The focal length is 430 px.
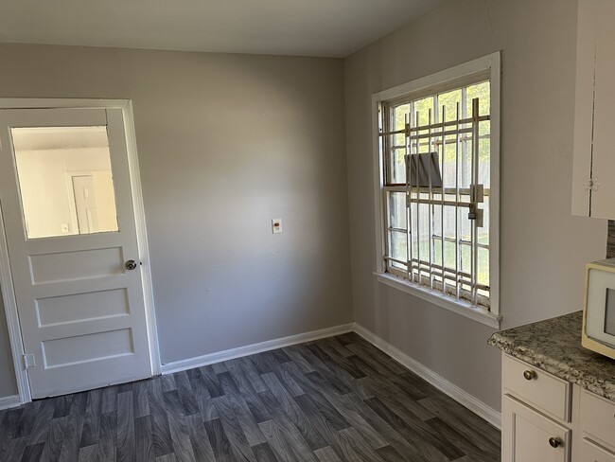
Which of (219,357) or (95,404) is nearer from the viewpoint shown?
(95,404)

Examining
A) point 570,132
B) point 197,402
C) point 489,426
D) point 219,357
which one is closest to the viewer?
point 570,132

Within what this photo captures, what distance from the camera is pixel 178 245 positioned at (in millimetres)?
3387

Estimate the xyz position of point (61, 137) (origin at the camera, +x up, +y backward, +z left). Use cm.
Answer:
(66, -302, 173)

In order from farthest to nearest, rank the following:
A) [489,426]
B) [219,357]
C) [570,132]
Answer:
1. [219,357]
2. [489,426]
3. [570,132]

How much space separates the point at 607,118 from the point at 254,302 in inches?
112

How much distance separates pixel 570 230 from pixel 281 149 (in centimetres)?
229

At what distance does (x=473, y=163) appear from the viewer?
2469 mm

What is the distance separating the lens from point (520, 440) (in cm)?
158

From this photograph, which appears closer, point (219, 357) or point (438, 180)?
point (438, 180)

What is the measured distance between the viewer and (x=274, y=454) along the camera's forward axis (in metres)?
2.41

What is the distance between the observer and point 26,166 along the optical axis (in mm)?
2986

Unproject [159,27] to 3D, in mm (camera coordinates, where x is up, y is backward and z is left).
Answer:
(1288, -2729, 940)

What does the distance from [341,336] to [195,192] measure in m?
1.84

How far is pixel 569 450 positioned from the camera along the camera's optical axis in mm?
1399

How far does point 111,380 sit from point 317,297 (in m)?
1.79

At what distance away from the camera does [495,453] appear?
2.28m

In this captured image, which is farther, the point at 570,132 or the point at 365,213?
the point at 365,213

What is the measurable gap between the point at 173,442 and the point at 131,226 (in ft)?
5.04

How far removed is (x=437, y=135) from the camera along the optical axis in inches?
109

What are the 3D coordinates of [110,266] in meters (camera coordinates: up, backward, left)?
(-0.26, -3.21, 1.47)

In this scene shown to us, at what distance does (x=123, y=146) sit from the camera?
3.13m

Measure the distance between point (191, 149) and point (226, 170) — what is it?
32 centimetres
